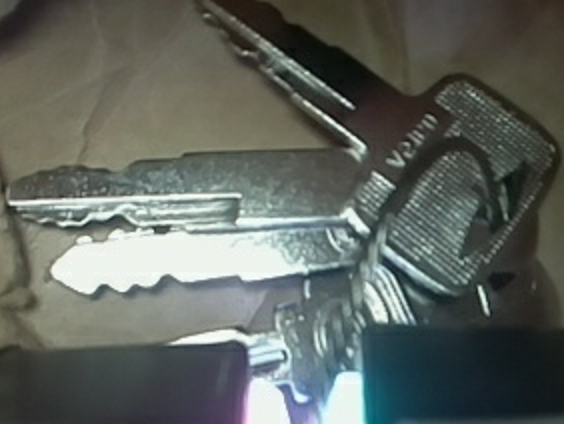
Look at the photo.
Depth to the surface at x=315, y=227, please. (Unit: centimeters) 8.2 cm
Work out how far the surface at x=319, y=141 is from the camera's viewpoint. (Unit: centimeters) 8.3 cm
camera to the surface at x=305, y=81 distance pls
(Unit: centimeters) 8.2 cm
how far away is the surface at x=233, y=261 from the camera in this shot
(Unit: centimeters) 7.9 cm
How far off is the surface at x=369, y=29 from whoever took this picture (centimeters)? 8.5 cm
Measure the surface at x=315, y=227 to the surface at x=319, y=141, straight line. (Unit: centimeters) 1.1 cm
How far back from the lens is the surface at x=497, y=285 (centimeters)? 8.1 cm
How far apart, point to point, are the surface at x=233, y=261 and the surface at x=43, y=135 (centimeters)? 2.7 cm
